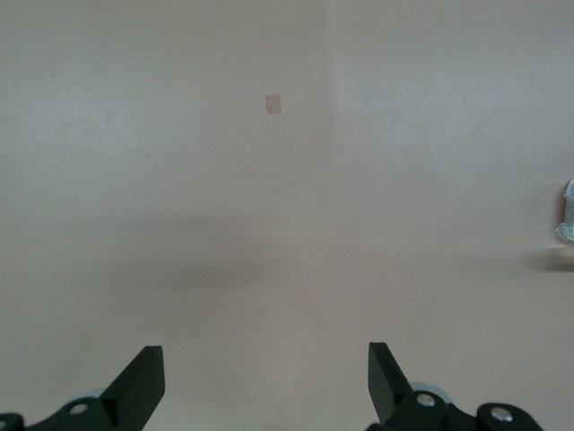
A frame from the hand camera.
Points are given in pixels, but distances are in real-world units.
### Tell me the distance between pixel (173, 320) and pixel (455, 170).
56 cm

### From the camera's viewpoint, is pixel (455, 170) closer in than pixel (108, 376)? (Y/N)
Y

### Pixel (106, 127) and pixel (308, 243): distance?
40 cm

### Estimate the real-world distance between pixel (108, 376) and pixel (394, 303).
56 cm

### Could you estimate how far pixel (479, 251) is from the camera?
59 cm

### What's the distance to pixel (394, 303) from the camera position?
61 cm

